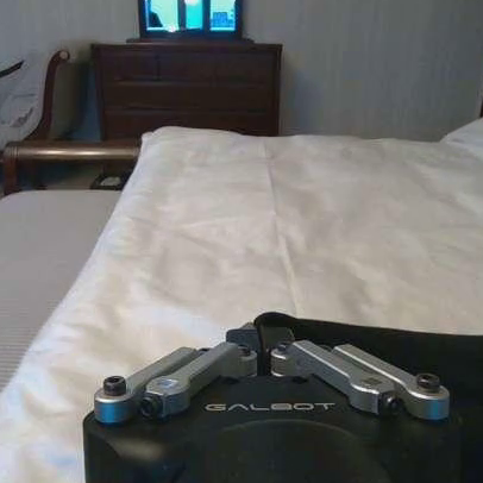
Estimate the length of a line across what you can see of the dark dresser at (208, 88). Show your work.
Physical size ≈ 111.8 cm
Opposite edges: (96, 92), (278, 86)
Size in pixels = √((278 - 96)² + (92 - 86)²) = 182 px
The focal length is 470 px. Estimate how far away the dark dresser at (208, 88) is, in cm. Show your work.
Distance from the camera = focal length · physical size / size in pixels = 470 · 111.8 / 182 = 288.7 cm
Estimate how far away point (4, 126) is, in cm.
279.4
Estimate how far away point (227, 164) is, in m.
1.13
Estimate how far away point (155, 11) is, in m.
3.11
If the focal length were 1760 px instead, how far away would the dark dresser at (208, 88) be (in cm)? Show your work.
Distance from the camera = focal length · physical size / size in pixels = 1760 · 111.8 / 182 = 1081.1 cm
